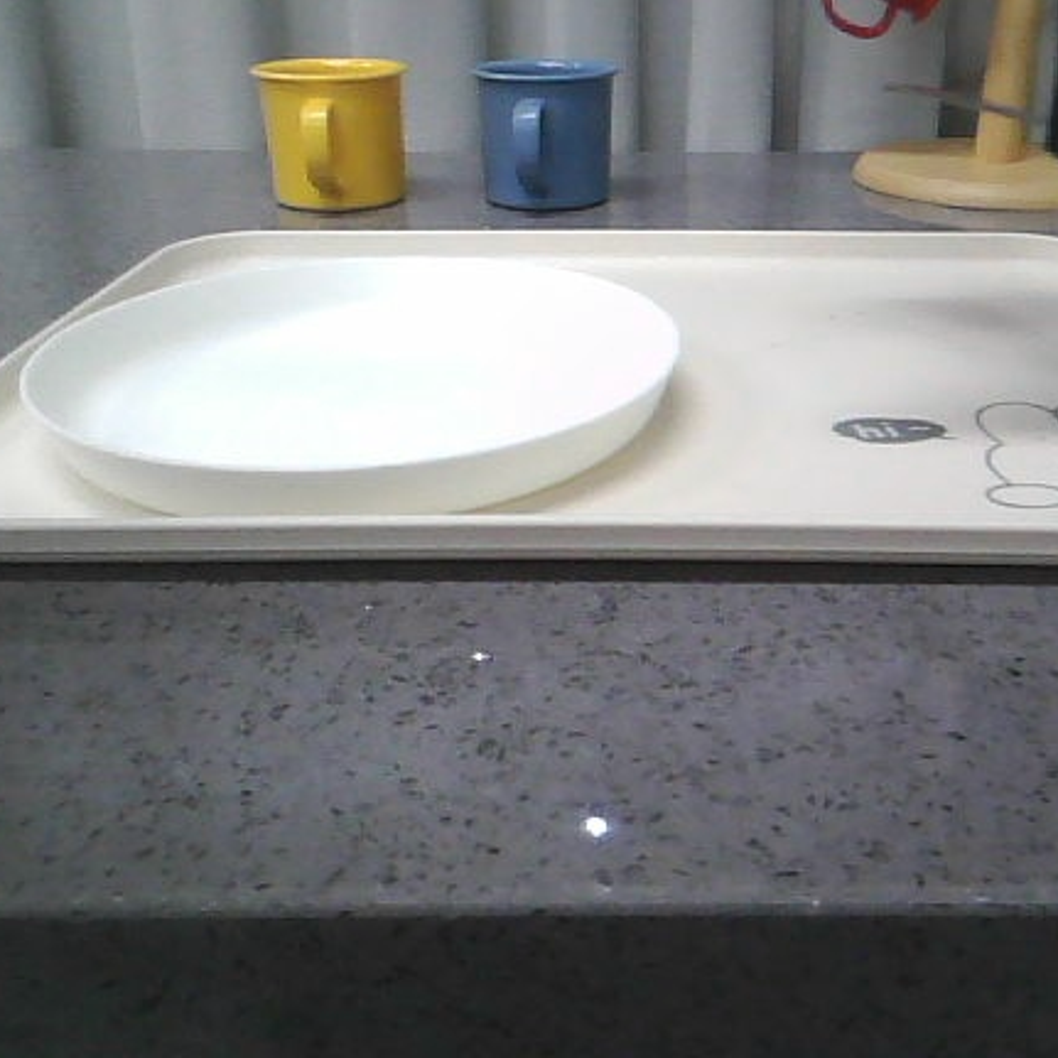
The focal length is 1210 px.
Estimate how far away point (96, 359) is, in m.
0.368
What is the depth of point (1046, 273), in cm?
49.6
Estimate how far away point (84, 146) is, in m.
0.842
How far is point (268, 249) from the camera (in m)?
0.507
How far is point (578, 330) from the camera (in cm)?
41.4
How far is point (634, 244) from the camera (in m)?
0.507
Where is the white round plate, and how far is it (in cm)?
(143, 384), 37.8 cm
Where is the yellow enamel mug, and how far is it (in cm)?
(335, 126), 58.8 cm
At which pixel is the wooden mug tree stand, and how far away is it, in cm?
(1002, 165), 66.5 cm
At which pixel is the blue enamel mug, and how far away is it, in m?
(546, 123), 0.593 m
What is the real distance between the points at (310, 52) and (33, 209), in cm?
21.0
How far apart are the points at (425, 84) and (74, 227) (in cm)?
27.7
